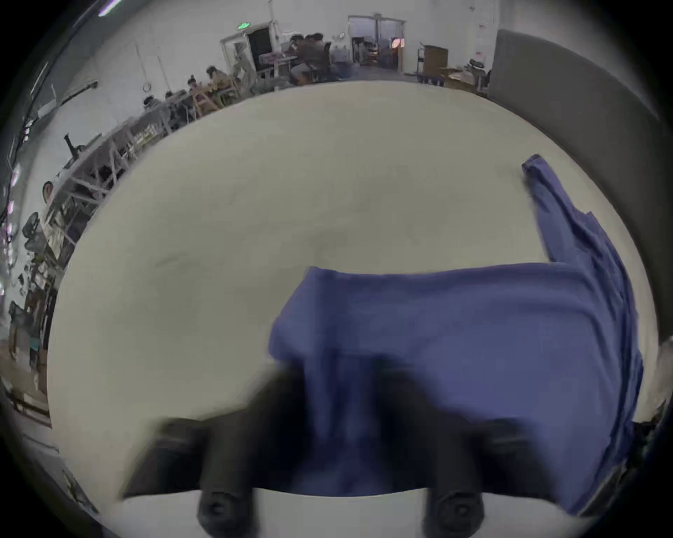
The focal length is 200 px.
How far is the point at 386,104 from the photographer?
361 mm

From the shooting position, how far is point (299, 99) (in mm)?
454

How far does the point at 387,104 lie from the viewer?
0.360 metres

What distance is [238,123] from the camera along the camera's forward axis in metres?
0.393

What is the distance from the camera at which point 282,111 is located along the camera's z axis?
385mm

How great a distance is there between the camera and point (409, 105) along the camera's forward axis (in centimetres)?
35.8

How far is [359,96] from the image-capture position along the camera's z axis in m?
0.411
